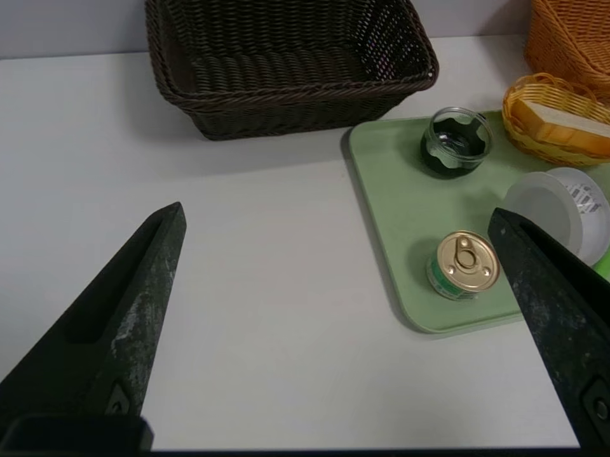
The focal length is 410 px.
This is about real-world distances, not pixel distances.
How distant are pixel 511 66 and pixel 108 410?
0.694 metres

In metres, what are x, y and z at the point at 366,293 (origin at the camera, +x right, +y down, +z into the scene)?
(0.063, 0.066, 0.414)

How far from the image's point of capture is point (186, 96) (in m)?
0.379

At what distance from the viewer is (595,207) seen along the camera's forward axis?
371 mm

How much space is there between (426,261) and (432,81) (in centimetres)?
19.0

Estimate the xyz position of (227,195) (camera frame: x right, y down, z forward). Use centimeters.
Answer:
(-8.5, -3.6, 45.2)

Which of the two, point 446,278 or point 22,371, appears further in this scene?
point 446,278

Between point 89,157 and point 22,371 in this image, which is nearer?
point 22,371

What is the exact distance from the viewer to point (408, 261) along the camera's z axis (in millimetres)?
434

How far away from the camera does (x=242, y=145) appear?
48.6cm

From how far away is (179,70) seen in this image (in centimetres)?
45.4

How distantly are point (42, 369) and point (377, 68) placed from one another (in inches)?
20.95

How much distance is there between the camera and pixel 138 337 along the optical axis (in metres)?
0.086

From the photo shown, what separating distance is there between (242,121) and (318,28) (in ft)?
0.655

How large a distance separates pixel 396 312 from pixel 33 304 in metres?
0.344

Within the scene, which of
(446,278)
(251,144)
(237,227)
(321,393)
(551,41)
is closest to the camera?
(321,393)

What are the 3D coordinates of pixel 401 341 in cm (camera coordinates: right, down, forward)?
(9.3, 10.9, 39.5)

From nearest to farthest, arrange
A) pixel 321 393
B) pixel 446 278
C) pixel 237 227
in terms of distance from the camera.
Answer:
pixel 321 393 < pixel 446 278 < pixel 237 227

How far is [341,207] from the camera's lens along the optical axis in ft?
1.504

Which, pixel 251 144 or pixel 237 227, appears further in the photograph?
pixel 251 144

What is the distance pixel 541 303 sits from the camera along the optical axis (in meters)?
0.096

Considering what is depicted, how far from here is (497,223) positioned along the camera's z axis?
118 millimetres

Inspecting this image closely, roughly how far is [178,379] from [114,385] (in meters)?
0.313
